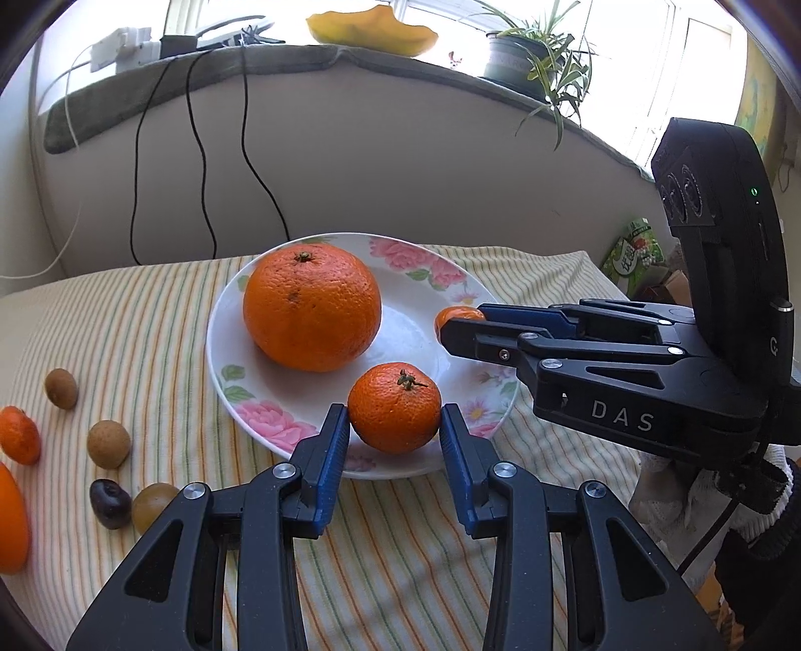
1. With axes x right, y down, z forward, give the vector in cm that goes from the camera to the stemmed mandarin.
0.0, 2.6, 10.4
